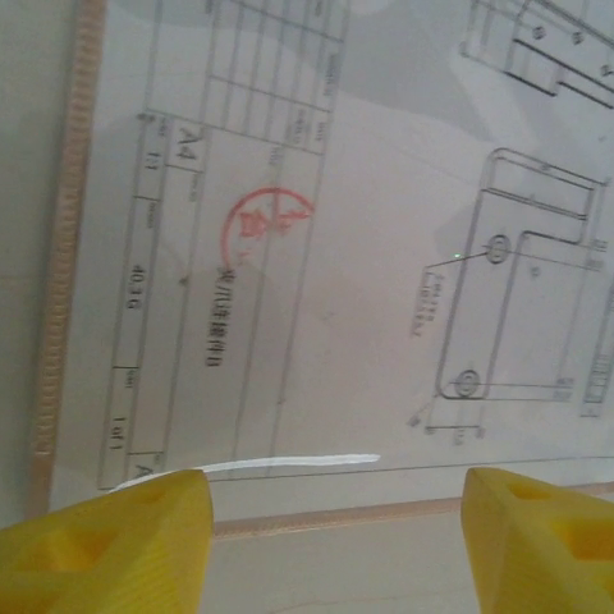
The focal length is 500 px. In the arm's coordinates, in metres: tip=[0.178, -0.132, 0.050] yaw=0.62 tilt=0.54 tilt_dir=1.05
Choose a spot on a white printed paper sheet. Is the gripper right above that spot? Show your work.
White printed paper sheet: pixel (399, 230)
Where the gripper would land: (263, 416)
Error right in the picture ~ 0.040 m
Error up in the picture ~ 0.044 m
Picture right, in the arm's axes = (cos(yaw), sin(yaw)) = (cos(0.62), sin(0.62)) = (0.814, 0.581)
Picture up, in the arm's axes = (-sin(yaw), cos(yaw)) = (-0.581, 0.814)
Move = error right * picture right + error up * picture up = 0.040 * (0.814, 0.581) + 0.044 * (-0.581, 0.814) = (0.007, 0.059) m
New position = tip + move = (0.178, -0.132) + (0.007, 0.059) = (0.185, -0.073) m
Distance to move = sqrt(0.007**2 + 0.059**2) = 0.059 m
Lined up (within 0.02 m)? 0.059 >= 0.02, so no
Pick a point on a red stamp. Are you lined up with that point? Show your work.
Red stamp: pixel (264, 211)
Where the gripper would land: (263, 416)
Error right in the picture ~ 0.002 m
Error up in the picture ~ 0.050 m
Picture right, in the arm's axes = (cos(yaw), sin(yaw)) = (cos(0.62), sin(0.62)) = (0.814, 0.581)
Picture up, in the arm's axes = (-sin(yaw), cos(yaw)) = (-0.581, 0.814)
Move = error right * picture right + error up * picture up = 0.002 * (0.814, 0.581) + 0.050 * (-0.581, 0.814) = (-0.027, 0.042) m
New position = tip + move = (0.178, -0.132) + (-0.027, 0.042) = (0.151, -0.090) m
Distance to move = sqrt((-0.027)**2 + 0.042**2) = 0.050 m
Lined up (within 0.02 m)? 0.050 >= 0.02, so no
